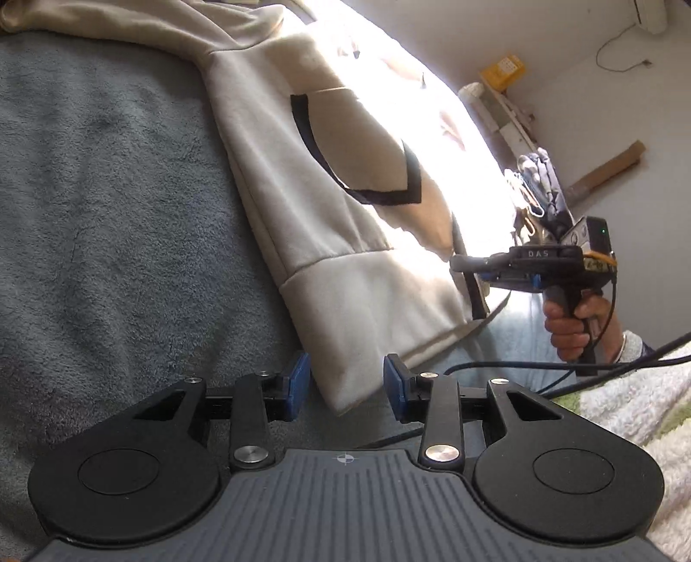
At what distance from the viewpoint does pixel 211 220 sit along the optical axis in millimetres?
195

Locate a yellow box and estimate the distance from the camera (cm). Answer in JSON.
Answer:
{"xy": [503, 69], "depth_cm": 150.9}

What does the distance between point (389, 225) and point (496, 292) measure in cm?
25.1

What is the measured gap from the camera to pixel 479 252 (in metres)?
0.454

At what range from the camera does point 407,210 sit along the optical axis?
32.8 centimetres

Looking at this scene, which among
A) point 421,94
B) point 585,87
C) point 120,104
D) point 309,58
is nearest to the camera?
point 120,104

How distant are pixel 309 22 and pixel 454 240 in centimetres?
47.6

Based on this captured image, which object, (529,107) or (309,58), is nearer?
(309,58)

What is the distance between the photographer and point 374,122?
295mm

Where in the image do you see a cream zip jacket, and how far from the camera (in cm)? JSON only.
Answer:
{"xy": [337, 242], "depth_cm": 24.0}

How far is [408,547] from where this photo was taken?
0.127ft

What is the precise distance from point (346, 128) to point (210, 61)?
14.8cm

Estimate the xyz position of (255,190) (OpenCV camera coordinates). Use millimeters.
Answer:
(-64, -65, 211)

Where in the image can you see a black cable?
[518, 365]

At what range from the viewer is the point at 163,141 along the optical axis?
7.36 inches

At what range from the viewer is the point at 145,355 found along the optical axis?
0.486 feet

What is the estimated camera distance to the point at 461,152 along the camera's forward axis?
0.582 metres

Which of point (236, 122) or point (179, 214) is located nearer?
point (179, 214)

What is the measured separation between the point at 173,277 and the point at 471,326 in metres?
0.320

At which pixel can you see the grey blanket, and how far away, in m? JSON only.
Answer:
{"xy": [108, 195], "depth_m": 0.145}

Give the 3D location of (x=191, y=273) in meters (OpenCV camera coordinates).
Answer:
(-0.093, -0.007, 0.177)
